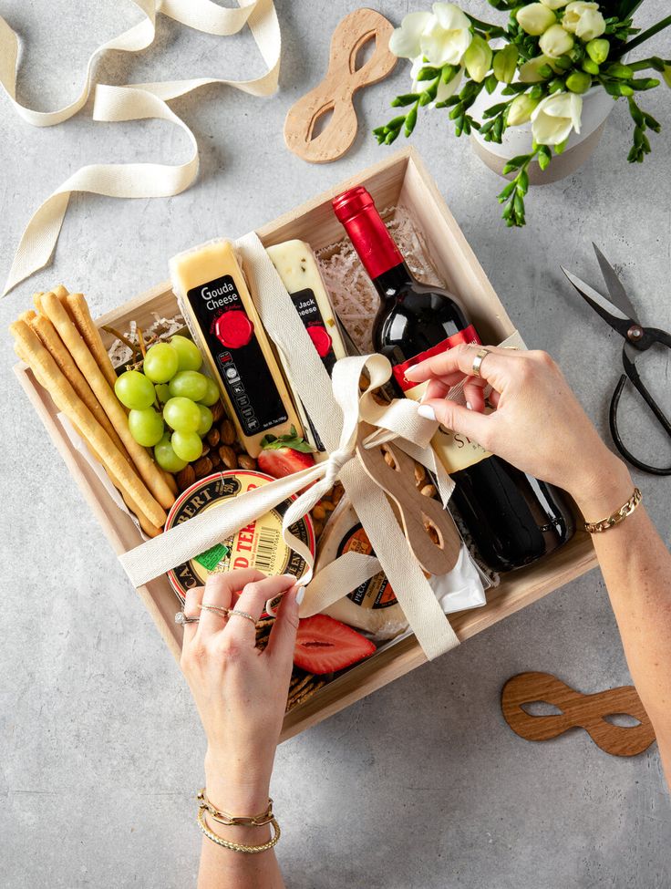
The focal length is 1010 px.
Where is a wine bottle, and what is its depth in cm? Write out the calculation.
Position in the image: (418, 336)
Opposite edges: (346, 191), (532, 561)
Span in the image = √((532 − 346)² + (561 − 191)²) = 414 px
Physical span ≈ 29.6 cm
Distance from the camera = focal length × physical span ÷ span in the image = 1010 × 29.6 ÷ 414 = 72.2 cm
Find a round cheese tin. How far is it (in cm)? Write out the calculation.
Position in the image: (242, 542)
Opposite edges: (165, 524), (313, 541)
Span in the image = √((313 − 165)² + (541 − 524)²) = 149 px
Physical span ≈ 10.8 cm
Distance from the camera = focal length × physical span ÷ span in the image = 1010 × 10.8 ÷ 149 = 73.2 cm
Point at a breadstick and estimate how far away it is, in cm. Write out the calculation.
Position in the image: (106, 399)
Opposite edges: (46, 294), (170, 505)
Span in the image = √((170 − 46)² + (505 − 294)²) = 245 px
Physical span ≈ 17.7 cm
Distance from the camera = focal length × physical span ÷ span in the image = 1010 × 17.7 ÷ 245 = 73.0 cm
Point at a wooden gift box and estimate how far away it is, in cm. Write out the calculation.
Position in the image: (489, 326)
Opposite edges: (306, 728), (370, 167)
Span in the image = √((370 − 306)² + (728 − 167)²) = 565 px
Physical span ≈ 41.5 cm
Distance from the camera = focal length × physical span ÷ span in the image = 1010 × 41.5 ÷ 565 = 74.2 cm
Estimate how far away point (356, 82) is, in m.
0.845
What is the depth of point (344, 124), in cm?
84.5
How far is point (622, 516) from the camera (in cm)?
66.1
